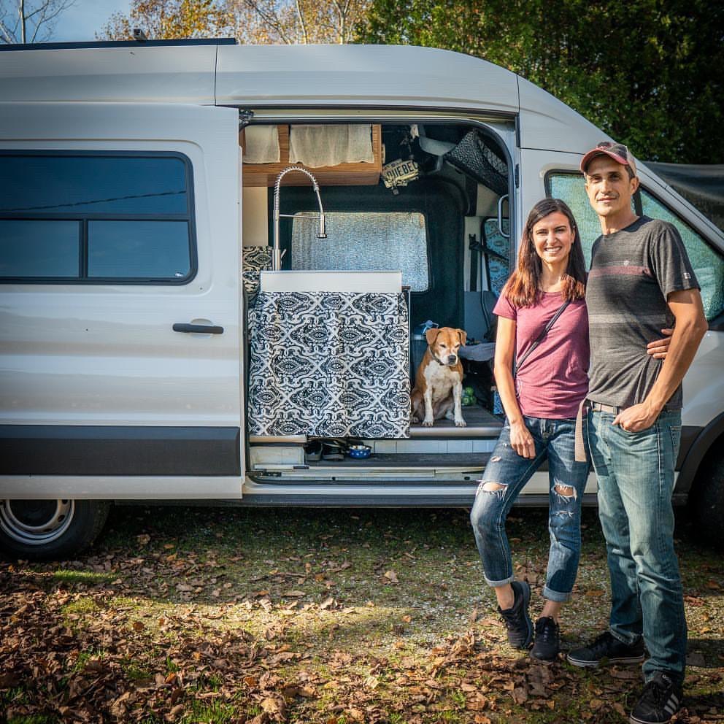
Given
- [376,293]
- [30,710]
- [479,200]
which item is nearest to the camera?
[30,710]

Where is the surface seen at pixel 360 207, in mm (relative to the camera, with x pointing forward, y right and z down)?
(6445, -17, -1420)

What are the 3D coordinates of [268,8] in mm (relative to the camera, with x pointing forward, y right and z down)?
(18391, -2461, -9280)

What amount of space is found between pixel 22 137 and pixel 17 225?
0.44 metres

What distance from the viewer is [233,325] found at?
356cm

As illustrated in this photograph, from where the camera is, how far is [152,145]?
3.56 m

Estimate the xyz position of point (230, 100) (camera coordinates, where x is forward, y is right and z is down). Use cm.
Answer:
(361, -68, -135)

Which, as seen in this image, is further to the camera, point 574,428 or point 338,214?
point 338,214

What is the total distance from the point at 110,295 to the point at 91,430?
0.69 metres

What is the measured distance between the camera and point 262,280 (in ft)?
13.5

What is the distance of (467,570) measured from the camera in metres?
3.87

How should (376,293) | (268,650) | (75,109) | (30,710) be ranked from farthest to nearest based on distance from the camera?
1. (376,293)
2. (75,109)
3. (268,650)
4. (30,710)

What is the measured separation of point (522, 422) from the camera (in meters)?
2.76

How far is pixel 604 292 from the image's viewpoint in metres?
2.46

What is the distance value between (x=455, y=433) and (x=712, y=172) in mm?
2519

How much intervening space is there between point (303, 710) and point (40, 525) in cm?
203

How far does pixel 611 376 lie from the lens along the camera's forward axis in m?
2.46

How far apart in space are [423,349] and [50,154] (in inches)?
123

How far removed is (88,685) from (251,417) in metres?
1.57

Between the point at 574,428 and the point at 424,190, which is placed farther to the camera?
the point at 424,190

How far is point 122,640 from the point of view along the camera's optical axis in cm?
304

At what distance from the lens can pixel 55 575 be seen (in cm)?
369

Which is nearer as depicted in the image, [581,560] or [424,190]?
[581,560]
